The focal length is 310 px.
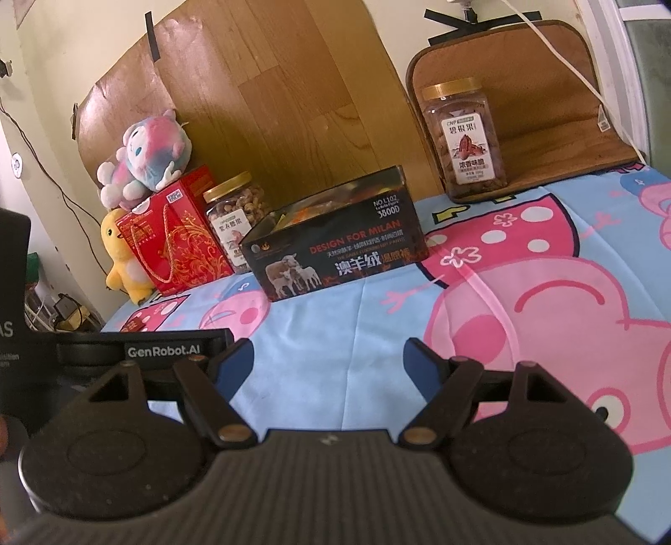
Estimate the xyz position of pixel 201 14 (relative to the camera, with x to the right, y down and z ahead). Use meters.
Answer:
(-0.238, -0.479, 0.407)

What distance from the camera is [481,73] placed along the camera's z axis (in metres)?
0.388

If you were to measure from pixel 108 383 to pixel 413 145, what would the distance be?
1.778ft

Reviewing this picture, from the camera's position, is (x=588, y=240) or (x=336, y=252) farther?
(x=336, y=252)

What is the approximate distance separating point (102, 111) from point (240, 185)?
0.473 m

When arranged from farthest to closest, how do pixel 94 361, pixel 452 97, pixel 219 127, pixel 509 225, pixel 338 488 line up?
1. pixel 219 127
2. pixel 452 97
3. pixel 509 225
4. pixel 94 361
5. pixel 338 488

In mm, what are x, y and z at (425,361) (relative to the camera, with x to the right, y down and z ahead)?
(36, 34, 107)

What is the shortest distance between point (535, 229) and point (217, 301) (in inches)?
17.19

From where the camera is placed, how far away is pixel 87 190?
66.3cm

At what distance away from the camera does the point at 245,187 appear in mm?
479

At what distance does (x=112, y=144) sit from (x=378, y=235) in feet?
2.213

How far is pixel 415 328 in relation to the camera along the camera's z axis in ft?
0.797

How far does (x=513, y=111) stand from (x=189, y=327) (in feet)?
2.023

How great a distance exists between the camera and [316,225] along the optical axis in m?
0.323

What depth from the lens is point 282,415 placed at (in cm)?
22.4

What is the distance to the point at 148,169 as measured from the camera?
469 mm

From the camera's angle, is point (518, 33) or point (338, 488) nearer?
point (338, 488)

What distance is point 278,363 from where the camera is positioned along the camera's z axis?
27.9 cm

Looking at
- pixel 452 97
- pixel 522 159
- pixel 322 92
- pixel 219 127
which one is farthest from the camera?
pixel 219 127

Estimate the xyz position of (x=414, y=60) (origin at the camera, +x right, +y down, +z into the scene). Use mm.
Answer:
(141, -336, 411)

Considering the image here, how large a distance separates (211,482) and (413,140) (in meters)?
0.551

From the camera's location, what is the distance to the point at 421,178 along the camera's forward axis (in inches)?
20.54

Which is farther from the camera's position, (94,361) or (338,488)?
(94,361)
